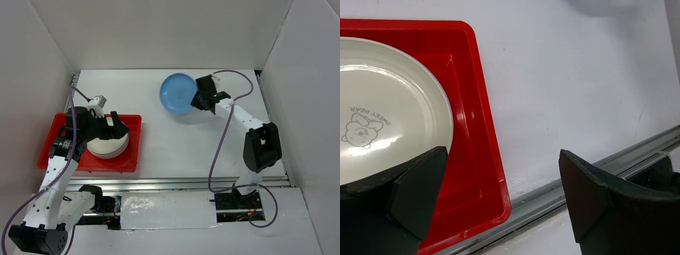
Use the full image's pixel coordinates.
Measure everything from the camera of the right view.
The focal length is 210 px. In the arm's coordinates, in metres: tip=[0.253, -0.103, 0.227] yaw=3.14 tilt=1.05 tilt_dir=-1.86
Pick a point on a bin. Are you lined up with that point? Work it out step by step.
Bin: pixel (479, 159)
Where the gripper would land if it went straight down: (449, 150)
Gap right in the picture ≈ 0.046 m
Gap up in the picture ≈ -0.014 m
Picture right, in the arm's axes = (cos(yaw), sin(yaw)) = (cos(3.14), sin(3.14)) = (-1.000, 0.002)
Picture up, in the arm's axes = (-sin(yaw), cos(yaw)) = (-0.002, -1.000)
Move = gap right · picture right + gap up · picture up = 0.046 · (-1.000, 0.002) + (-0.014) · (-0.002, -1.000) = (-0.046, 0.014) m
New position = tip + move = (0.253, -0.103) + (-0.046, 0.014) = (0.207, -0.089) m
Length of the move = √((-0.046)² + 0.014²) = 0.048 m
Lined up (within 0.02 m)? 0.048 ≥ 0.02, so no
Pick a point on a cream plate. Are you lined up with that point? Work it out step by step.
Cream plate: pixel (387, 127)
Where the gripper would land if it went straight down: (449, 150)
Gap right in the picture ≈ -0.085 m
Gap up in the picture ≈ 0.030 m
Picture right, in the arm's axes = (cos(yaw), sin(yaw)) = (cos(3.14), sin(3.14)) = (-1.000, 0.002)
Picture up, in the arm's axes = (-sin(yaw), cos(yaw)) = (-0.002, -1.000)
Move = gap right · picture right + gap up · picture up = -0.085 · (-1.000, 0.002) + 0.030 · (-0.002, -1.000) = (0.085, -0.030) m
New position = tip + move = (0.253, -0.103) + (0.085, -0.030) = (0.338, -0.133) m
Length of the move = √(0.085² + (-0.030)²) = 0.090 m
Lined up (within 0.02 m)? 0.090 ≥ 0.02, so no
